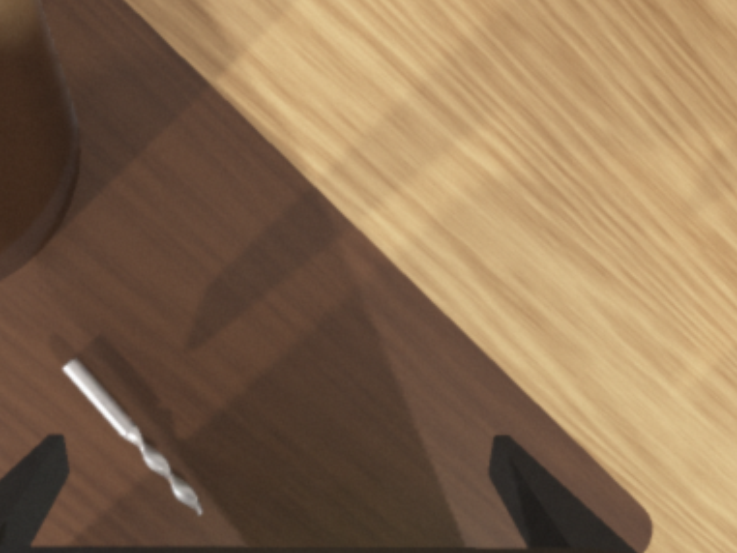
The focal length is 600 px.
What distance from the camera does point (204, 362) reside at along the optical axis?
17.2 centimetres

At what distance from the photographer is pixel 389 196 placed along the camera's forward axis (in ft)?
0.65

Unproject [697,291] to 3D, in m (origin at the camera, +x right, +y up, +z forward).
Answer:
(0.116, -0.007, 0.241)

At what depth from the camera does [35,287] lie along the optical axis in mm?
157

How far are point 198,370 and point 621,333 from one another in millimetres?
149

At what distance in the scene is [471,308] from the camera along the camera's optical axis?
20.7 centimetres

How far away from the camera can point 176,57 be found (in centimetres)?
17.7

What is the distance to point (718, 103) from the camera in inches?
9.78

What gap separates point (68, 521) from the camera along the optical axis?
154 millimetres

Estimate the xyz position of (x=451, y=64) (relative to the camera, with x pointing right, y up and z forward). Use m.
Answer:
(0.025, 0.067, 0.210)

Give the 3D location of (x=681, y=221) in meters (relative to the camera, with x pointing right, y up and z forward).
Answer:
(0.109, 0.017, 0.240)

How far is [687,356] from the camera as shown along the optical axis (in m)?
0.24

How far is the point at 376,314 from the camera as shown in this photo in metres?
0.19
